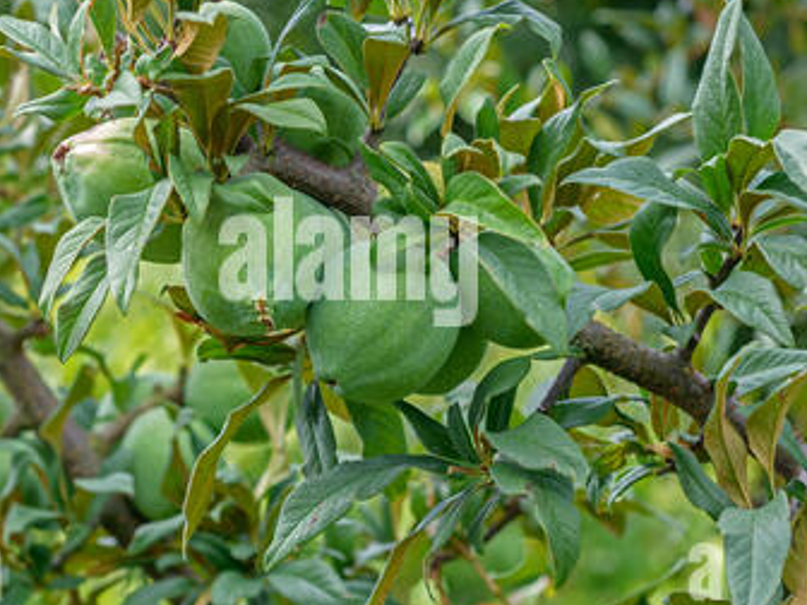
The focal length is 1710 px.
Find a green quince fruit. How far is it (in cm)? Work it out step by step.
Location: (380, 334)
Opposite edges: (339, 392), (433, 260)
Size in pixels = √((433 − 339)² + (392 − 260)²) = 162 px
True size ≈ 6.4 cm
Depth = focal length × true size / size in pixels = 1710 × 6.4 / 162 = 67.6 cm
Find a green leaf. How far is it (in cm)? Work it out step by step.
Location: (332, 500)
Opposite edges: (265, 555), (416, 457)
Size in pixels = √((416 − 265)² + (555 − 457)²) = 180 px
True size ≈ 7.4 cm
Depth = focal length × true size / size in pixels = 1710 × 7.4 / 180 = 70.3 cm
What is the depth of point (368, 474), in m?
0.714
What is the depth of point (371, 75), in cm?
73.5
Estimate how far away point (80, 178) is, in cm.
68.7
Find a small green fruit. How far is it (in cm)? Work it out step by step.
Location: (260, 277)
Opposite edges: (234, 334), (262, 174)
Size in pixels = √((262 − 234)² + (334 − 174)²) = 162 px
True size ≈ 6.5 cm
Depth = focal length × true size / size in pixels = 1710 × 6.5 / 162 = 68.6 cm
